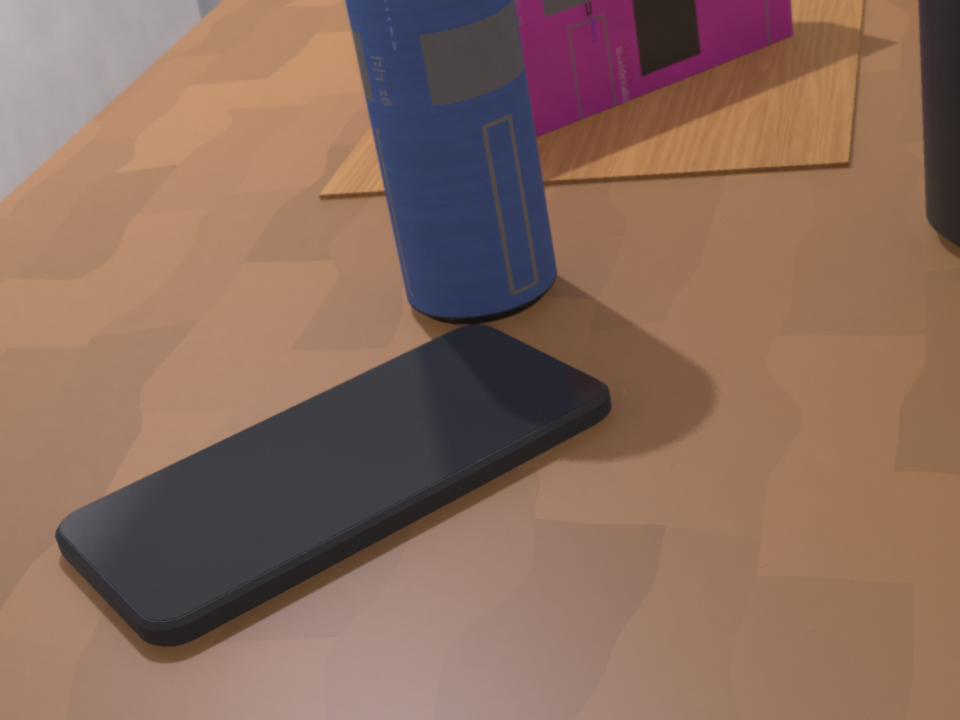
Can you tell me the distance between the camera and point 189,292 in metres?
0.608

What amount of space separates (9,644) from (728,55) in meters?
0.434

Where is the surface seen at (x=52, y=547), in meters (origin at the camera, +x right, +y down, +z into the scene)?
(-0.123, 0.054, 0.467)

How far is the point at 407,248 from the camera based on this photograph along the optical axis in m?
0.540

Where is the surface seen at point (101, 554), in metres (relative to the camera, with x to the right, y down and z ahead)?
(-0.104, 0.053, 0.444)

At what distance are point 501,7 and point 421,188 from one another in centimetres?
6.3

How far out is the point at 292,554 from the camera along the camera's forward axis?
42.9 cm

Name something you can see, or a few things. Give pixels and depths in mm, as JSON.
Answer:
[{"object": "phone", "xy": [324, 480], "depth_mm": 459}]

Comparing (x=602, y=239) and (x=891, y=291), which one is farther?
(x=602, y=239)

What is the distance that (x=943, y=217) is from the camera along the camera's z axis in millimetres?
529

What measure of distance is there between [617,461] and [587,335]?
0.078m

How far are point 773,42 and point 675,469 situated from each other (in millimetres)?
345

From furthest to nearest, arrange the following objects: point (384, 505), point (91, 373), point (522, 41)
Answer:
1. point (522, 41)
2. point (91, 373)
3. point (384, 505)

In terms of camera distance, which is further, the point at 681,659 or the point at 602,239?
the point at 602,239

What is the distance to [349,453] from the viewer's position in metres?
0.470

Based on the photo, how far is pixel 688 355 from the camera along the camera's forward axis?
504 millimetres

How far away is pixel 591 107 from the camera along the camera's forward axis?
69.3 centimetres

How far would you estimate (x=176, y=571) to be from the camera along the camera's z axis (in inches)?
16.96
